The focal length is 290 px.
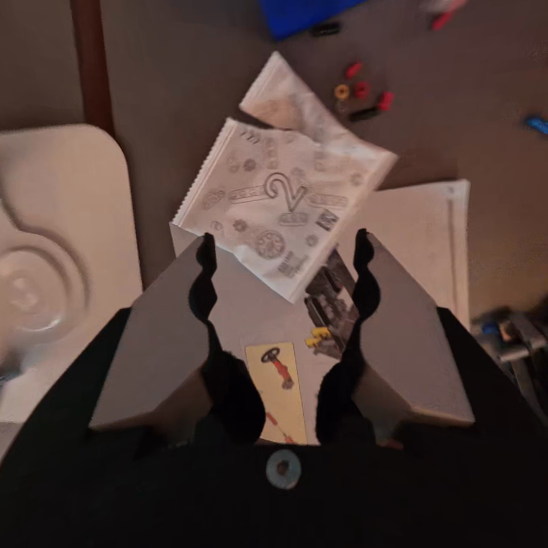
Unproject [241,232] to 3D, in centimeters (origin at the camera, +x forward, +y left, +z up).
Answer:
(18.8, 2.1, 2.8)

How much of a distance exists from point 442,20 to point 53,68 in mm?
250

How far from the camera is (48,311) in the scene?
22.3 centimetres

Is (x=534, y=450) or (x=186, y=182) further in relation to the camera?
(x=186, y=182)

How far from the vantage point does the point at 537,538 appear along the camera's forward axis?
4.4 cm

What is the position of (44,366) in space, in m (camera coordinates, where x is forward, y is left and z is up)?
(0.239, 0.181, -0.073)

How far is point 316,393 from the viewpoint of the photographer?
0.209 m

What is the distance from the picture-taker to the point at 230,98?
186mm

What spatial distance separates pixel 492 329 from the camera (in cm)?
17.6

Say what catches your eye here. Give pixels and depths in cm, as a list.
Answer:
- white base plate (38,224): 21.9 cm
- open booklet (416,224): 17.8 cm
- tabletop (168,38): 18.6 cm
- white paper bag (279,201): 18.3 cm

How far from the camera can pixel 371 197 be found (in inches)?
7.08

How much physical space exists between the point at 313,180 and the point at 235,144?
53 millimetres

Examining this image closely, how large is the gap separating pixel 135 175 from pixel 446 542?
0.757 ft

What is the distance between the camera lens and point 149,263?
0.706ft

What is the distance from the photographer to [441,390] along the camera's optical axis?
6.6 cm

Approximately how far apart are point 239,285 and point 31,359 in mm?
181

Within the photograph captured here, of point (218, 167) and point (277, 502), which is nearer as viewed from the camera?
point (277, 502)

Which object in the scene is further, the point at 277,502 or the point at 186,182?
the point at 186,182
